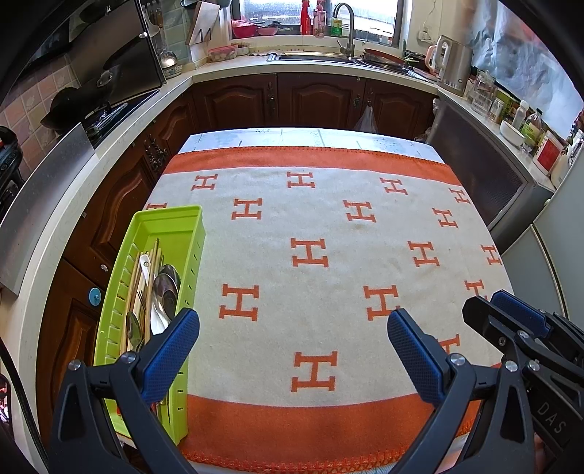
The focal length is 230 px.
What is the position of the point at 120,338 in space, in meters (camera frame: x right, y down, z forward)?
(-0.220, 0.118, 0.211)

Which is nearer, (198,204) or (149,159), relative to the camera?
(198,204)

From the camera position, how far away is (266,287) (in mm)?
268

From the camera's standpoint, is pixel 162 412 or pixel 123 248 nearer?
pixel 162 412

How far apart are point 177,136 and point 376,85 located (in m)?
0.82

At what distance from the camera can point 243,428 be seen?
17.4 centimetres

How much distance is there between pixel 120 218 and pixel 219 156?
281mm

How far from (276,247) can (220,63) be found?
1033 millimetres

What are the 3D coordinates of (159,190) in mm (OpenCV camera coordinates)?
(-254, -110, 371)

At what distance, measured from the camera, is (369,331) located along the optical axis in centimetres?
23.6

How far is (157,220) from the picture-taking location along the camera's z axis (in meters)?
0.29

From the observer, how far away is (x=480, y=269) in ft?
0.91

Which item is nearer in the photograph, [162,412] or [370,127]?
[162,412]

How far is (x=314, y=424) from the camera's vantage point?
17.8 centimetres

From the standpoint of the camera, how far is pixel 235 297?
0.26 metres

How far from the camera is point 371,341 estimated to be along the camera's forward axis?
0.23 meters

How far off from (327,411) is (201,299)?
197 mm

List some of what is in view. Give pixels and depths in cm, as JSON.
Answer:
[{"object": "green tray", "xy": [175, 218], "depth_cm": 29.3}, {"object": "blanket", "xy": [310, 226], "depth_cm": 32.1}, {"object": "sink", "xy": [313, 56], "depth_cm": 85.0}]
